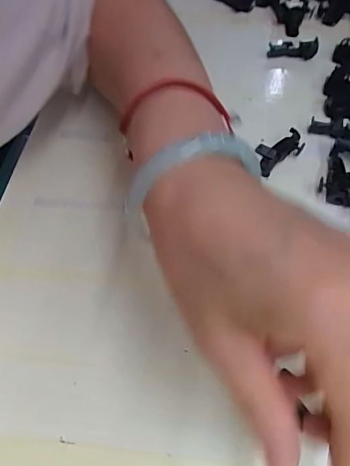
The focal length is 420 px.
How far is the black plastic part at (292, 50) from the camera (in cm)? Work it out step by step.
Endpoints: (266, 54), (318, 48)
Actual span ≈ 4.4 cm
Span in pixels = √((318 - 266)² + (54 - 48)²) = 52 px
Distance = focal length · actual span / span in pixels = 420 · 4.4 / 52 = 35.5 cm
